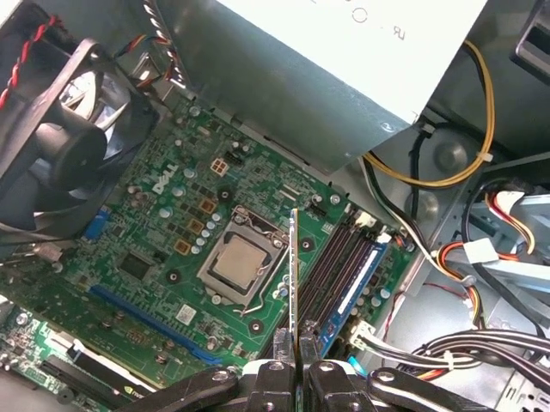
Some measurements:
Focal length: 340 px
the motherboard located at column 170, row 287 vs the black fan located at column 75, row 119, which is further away the motherboard
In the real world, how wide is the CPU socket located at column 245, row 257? 49 mm
